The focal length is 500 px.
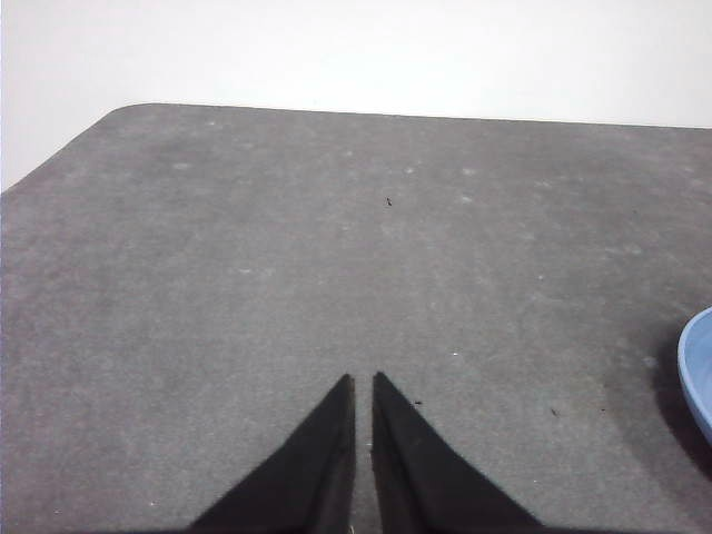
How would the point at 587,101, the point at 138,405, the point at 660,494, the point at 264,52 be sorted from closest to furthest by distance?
the point at 660,494 < the point at 138,405 < the point at 264,52 < the point at 587,101

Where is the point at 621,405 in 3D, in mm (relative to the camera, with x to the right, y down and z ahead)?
(142, 76, 281)

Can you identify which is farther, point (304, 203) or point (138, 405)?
point (304, 203)

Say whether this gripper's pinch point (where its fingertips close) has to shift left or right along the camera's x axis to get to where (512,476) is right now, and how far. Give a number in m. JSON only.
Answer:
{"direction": "right", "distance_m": 0.069}

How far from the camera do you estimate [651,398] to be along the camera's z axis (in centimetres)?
28.6

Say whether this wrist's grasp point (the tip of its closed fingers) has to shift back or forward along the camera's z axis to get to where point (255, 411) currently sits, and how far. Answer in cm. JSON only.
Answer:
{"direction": "forward", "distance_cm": 14.1}

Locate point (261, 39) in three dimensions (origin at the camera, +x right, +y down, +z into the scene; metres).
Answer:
(-0.133, -0.296, 0.659)

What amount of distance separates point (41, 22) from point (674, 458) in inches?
30.90

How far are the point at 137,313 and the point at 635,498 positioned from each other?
295 mm

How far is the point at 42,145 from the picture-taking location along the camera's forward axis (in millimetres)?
718

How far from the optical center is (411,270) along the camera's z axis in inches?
15.15

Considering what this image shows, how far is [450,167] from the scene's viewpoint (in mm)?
568

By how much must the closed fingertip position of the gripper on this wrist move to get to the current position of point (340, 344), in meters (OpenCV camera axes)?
(-0.015, 0.018, 0.187)

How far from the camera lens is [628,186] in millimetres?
548

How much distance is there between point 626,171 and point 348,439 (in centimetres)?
58.8

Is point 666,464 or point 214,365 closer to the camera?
point 666,464

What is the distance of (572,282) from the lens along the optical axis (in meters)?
0.383

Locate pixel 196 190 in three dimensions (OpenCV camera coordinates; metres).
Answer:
(-0.160, -0.073, 0.481)

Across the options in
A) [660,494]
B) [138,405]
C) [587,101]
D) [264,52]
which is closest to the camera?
[660,494]

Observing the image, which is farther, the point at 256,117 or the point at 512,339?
the point at 256,117

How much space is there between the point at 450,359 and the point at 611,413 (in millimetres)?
90

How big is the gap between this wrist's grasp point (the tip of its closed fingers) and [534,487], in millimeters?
154

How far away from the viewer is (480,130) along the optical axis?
68.3 cm

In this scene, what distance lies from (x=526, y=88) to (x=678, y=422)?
55.7 centimetres

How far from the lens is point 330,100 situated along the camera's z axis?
71.0 centimetres

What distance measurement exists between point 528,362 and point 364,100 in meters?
0.510

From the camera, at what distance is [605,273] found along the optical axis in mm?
396
